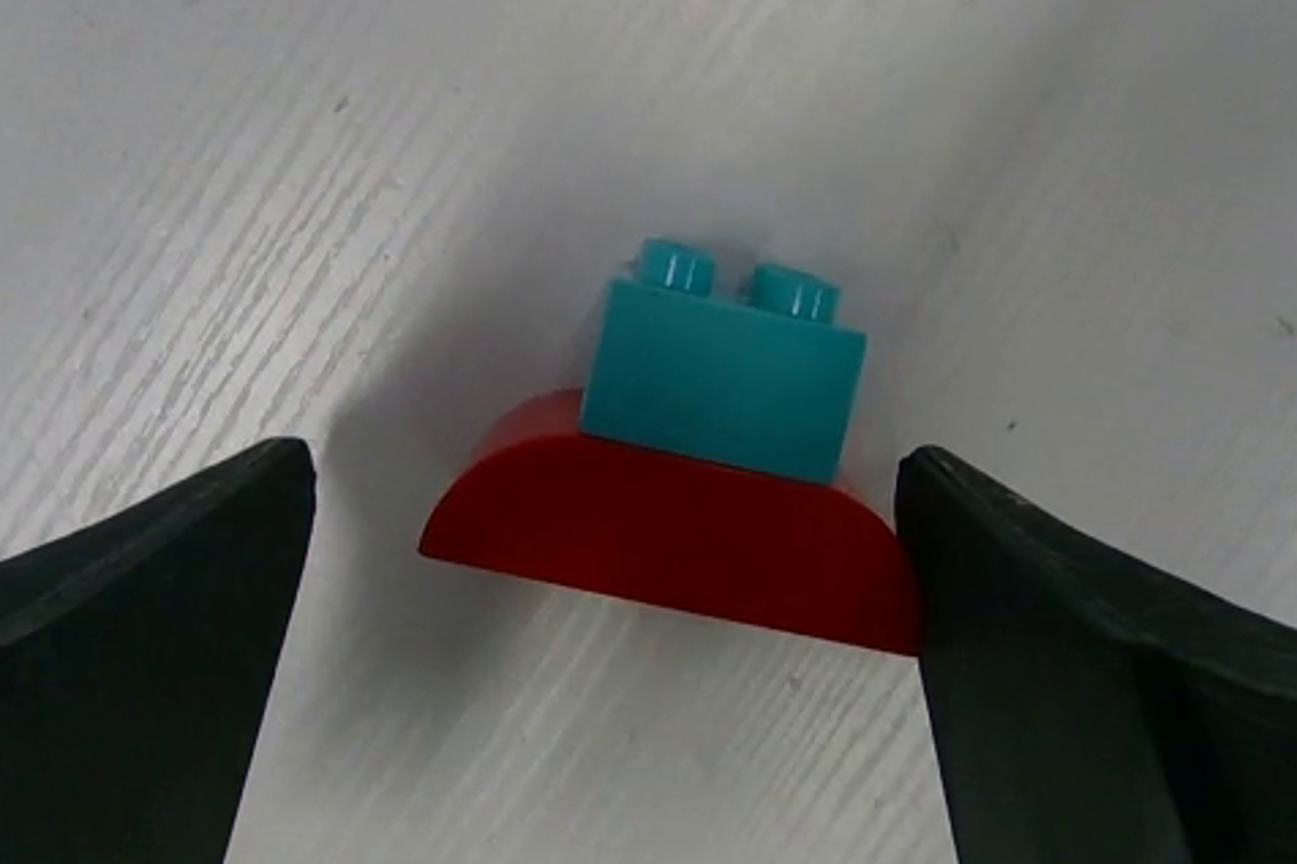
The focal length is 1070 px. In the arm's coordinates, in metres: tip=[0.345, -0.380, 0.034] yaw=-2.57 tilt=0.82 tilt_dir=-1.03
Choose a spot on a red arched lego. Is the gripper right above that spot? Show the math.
Red arched lego: pixel (557, 505)
Spot straight below the gripper: (595, 467)
Offset right in the image: about -0.005 m
Offset up in the image: about 0.000 m
Image right, in the arm's axes = (cos(yaw), sin(yaw)) = (cos(-2.57), sin(-2.57)) = (-0.841, -0.541)
Image up, in the arm's axes = (-sin(yaw), cos(yaw)) = (0.541, -0.841)
Move = offset right * image right + offset up * image up = -0.005 * (-0.841, -0.541) + 0.000 * (0.541, -0.841) = (0.004, 0.003) m
New position = tip + move = (0.345, -0.380) + (0.004, 0.003) = (0.349, -0.377) m
Length of the move = sqrt(0.004^2 + 0.003^2) = 0.005 m
Lined up (within 0.02 m)? 0.005 < 0.02, so yes
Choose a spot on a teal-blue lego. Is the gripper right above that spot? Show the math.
Teal-blue lego: pixel (739, 382)
Spot straight below the gripper: (595, 467)
Offset right in the image: about 0.016 m
Offset up in the image: about 0.014 m
Image right, in the arm's axes = (cos(yaw), sin(yaw)) = (cos(-2.57), sin(-2.57)) = (-0.841, -0.541)
Image up, in the arm's axes = (-sin(yaw), cos(yaw)) = (0.541, -0.841)
Move = offset right * image right + offset up * image up = 0.016 * (-0.841, -0.541) + 0.014 * (0.541, -0.841) = (-0.006, -0.020) m
New position = tip + move = (0.345, -0.380) + (-0.006, -0.020) = (0.339, -0.400) m
Length of the move = sqrt((-0.006)^2 + (-0.020)^2) = 0.021 m
Lined up (within 0.02 m)? 0.021 >= 0.02, so no
